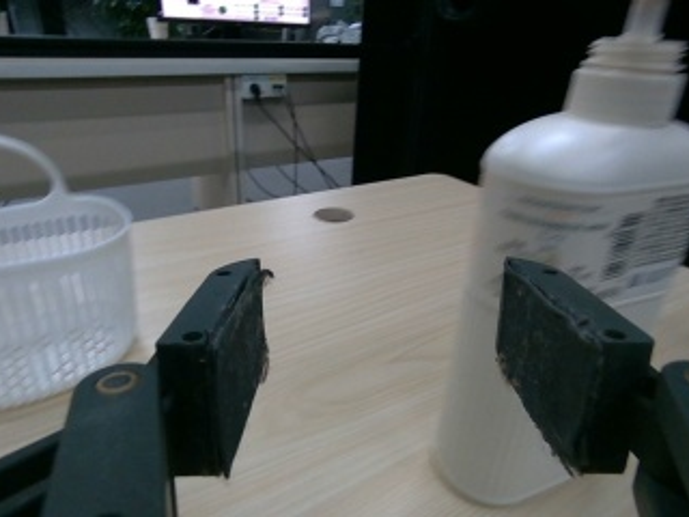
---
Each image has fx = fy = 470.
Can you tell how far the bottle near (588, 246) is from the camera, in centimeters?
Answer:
Its depth is about 16.3 cm.
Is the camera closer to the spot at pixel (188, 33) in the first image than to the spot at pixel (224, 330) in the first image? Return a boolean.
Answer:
false
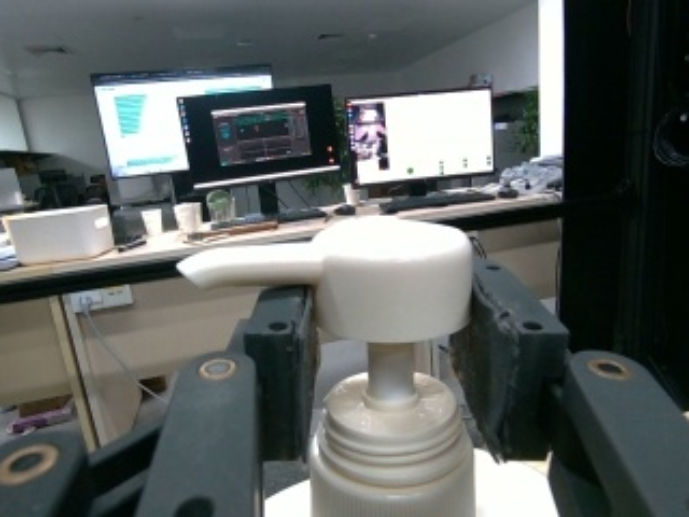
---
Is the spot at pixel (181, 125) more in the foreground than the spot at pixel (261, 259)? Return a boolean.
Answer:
false
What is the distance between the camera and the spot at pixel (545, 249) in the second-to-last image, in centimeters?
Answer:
16.6 cm or so.
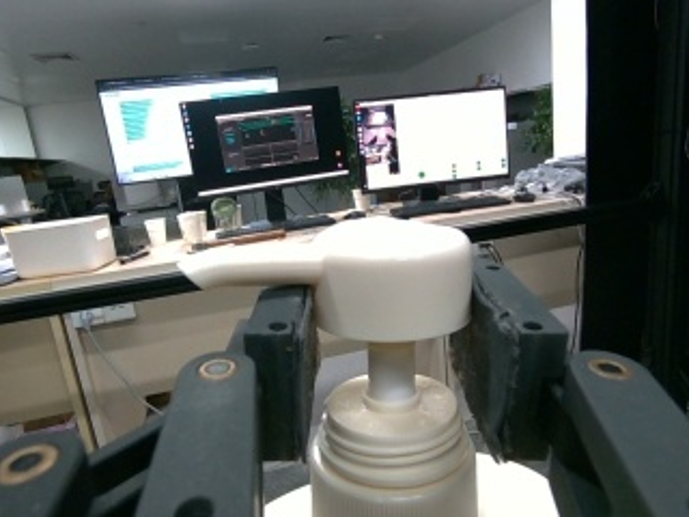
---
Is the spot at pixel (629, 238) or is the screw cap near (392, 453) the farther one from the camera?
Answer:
the spot at pixel (629, 238)
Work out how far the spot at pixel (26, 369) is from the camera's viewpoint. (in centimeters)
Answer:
Roughly 134.7 cm from the viewpoint.
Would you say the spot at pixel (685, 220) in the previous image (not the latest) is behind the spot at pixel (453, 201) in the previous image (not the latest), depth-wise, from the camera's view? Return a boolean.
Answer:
false
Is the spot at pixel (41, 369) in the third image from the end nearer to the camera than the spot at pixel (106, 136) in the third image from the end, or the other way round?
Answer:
Going with the spot at pixel (41, 369) in the third image from the end.
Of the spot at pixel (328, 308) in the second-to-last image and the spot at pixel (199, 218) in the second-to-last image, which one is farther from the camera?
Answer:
The spot at pixel (199, 218) in the second-to-last image.
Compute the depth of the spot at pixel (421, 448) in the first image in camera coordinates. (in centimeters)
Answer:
It's roughly 26.6 cm from the lens.
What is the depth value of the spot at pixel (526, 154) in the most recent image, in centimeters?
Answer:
The depth is 485.7 cm.
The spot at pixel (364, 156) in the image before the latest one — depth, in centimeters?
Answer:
The camera is 182.7 cm from the spot at pixel (364, 156) in the image before the latest one.
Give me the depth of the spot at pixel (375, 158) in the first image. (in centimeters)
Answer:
157.8 cm or so.
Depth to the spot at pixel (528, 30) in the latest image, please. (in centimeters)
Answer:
That's 505.1 cm.
